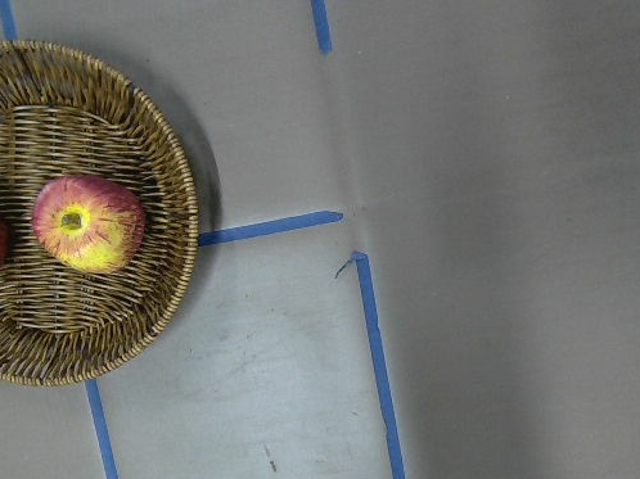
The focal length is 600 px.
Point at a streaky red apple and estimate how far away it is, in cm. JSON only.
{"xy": [88, 217], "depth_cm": 39.6}
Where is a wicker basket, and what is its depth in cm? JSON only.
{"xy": [22, 112], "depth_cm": 44.8}
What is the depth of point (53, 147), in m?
0.453
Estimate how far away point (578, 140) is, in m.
0.440
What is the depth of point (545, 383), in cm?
46.8
